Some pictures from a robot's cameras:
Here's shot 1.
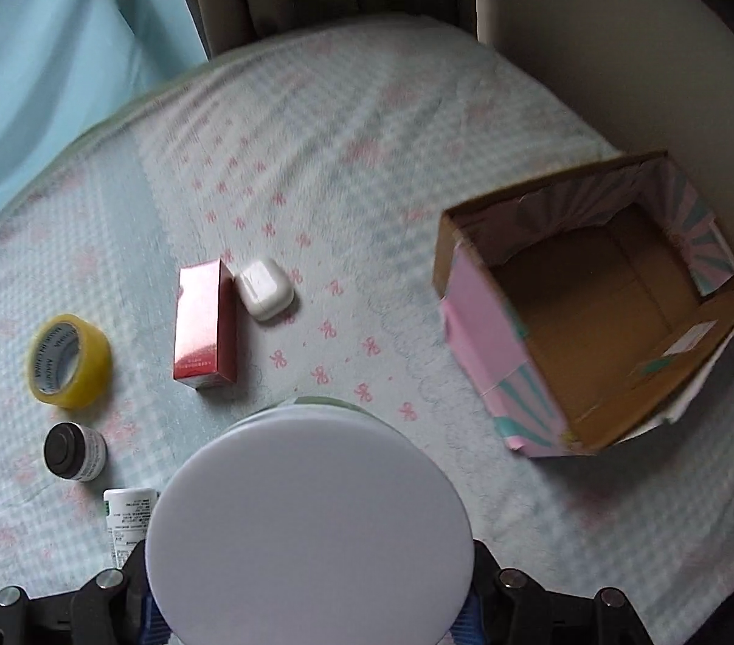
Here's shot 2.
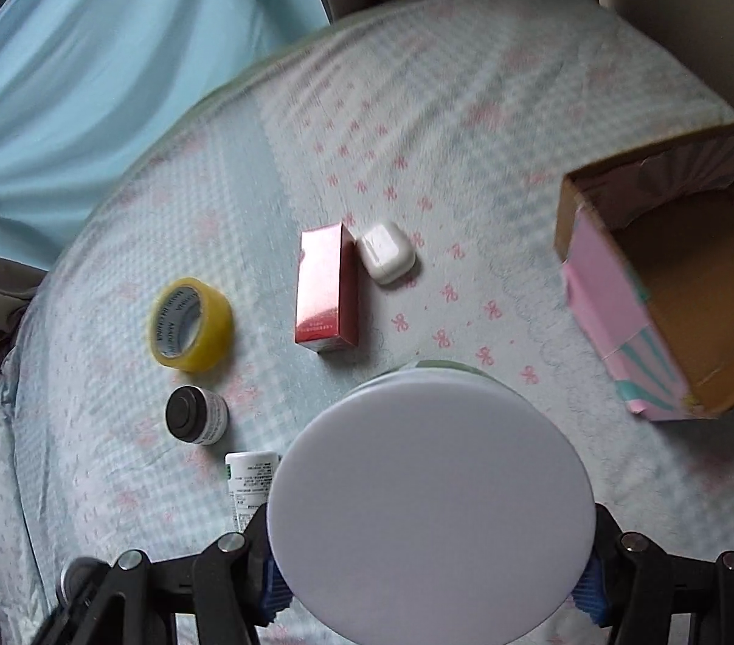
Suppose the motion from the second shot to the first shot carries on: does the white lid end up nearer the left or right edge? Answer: Left.
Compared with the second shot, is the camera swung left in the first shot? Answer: No.
